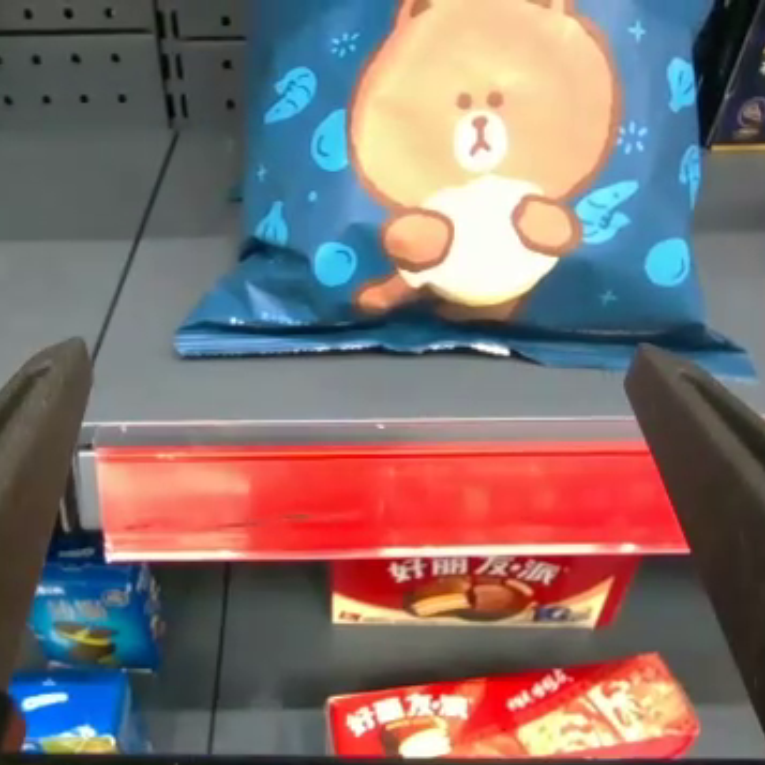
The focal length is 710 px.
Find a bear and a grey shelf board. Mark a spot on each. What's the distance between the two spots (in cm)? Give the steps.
Bear: pixel (485, 103), depth ~ 21.3 cm
Grey shelf board: pixel (301, 661), depth ~ 57.2 cm
Gap across the image ~ 31.4 cm
Depth gap = 57.2 - 21.3 = 35.9 cm
Total distance = sqrt(gap across the image**2 + depth gap**2) = sqrt(31.4**2 + 35.9**2) = 47.7 cm
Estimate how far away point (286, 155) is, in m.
0.235
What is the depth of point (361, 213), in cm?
22.0
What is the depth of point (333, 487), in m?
0.228
